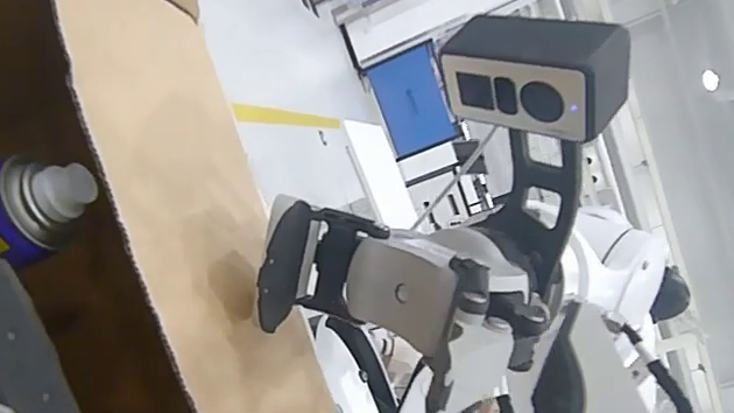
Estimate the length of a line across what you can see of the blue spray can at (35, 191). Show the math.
True size ≈ 3.8 cm
Endpoints: (25, 159), (56, 250)
Size in pixels = sqrt((56 - 25)^2 + (250 - 159)^2) = 96 px
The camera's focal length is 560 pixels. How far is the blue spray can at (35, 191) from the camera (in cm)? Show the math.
Depth = focal length * true size / size in pixels = 560 * 3.8 / 96 = 22.2 cm
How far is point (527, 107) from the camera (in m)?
0.216
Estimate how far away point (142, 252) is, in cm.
20.7
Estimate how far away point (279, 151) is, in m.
3.104
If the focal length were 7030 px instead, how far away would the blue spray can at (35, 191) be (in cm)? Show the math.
Depth = focal length * true size / size in pixels = 7030 * 3.8 / 96 = 278.3 cm
